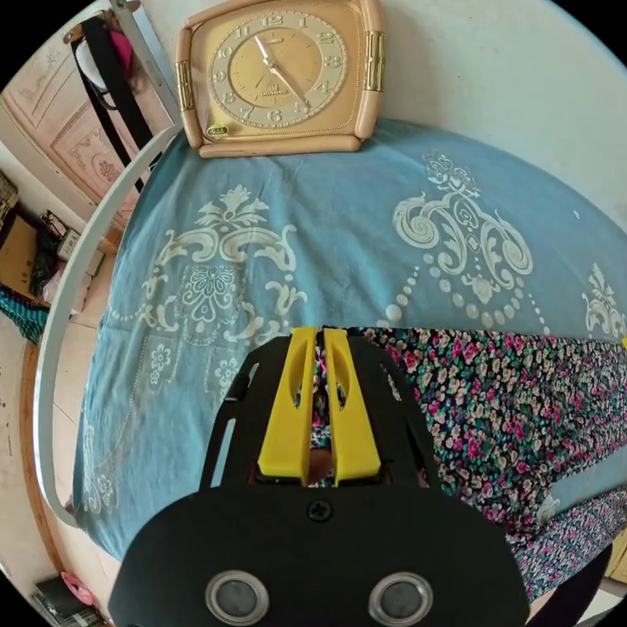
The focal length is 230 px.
Which sits closer to the camera, the spot at pixel 252,143 or the spot at pixel 465,215, in this frame? The spot at pixel 465,215 is closer.
What is the distance between the camera and the spot at pixel 468,252? Report lengths in mm. It's 294 millimeters away.
how about the spot at pixel 228,165, is it farther than 1000 millimeters from the camera
Reply YES or NO. NO
For this image, determine the depth of the spot at pixel 415,206. Report lengths in mm. Looks like 329 millimeters.
How far does the camera sit from the spot at pixel 360,206? Report lengths in mm. It's roughly 336 millimeters from the lens.
please estimate depth for the spot at pixel 270,232
Report lengths in mm. 334 millimeters.
